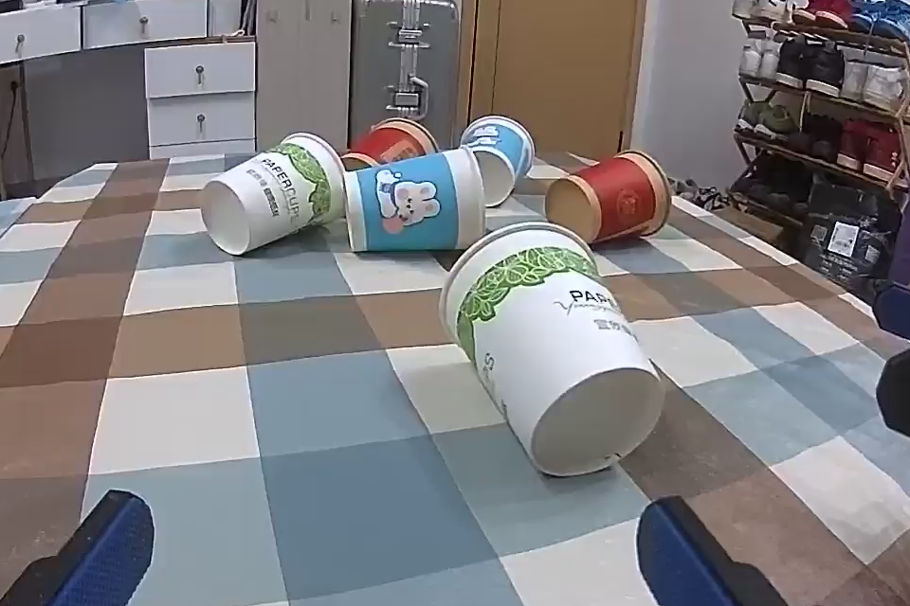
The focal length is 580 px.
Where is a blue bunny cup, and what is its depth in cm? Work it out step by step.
Position in the image: (416, 202)
Edges: (346, 210), (482, 196)
Span in the image = √((482 − 346)² + (210 − 196)²) = 137 px
True span ≈ 8.7 cm
Distance = focal length × true span ÷ span in the image = 580 × 8.7 ÷ 137 = 36.8 cm
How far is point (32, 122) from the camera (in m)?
1.811
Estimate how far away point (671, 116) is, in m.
2.411
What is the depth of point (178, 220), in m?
0.441
